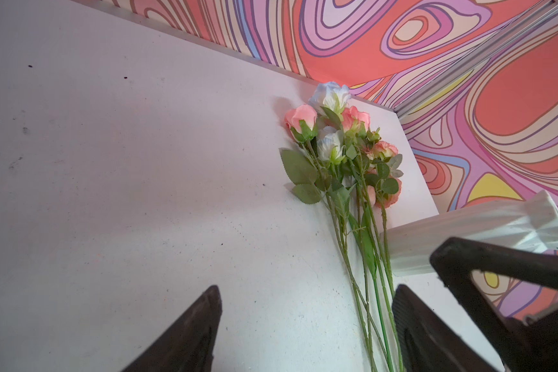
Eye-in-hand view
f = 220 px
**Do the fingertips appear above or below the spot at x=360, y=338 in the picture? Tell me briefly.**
The fingertips appear above the spot at x=360, y=338 in the picture.

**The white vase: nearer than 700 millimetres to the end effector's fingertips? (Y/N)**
Y.

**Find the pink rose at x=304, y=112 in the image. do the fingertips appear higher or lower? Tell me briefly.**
In the image, the fingertips appear lower than the pink rose at x=304, y=112.

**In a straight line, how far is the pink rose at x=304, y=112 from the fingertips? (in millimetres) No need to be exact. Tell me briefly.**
approx 304 millimetres

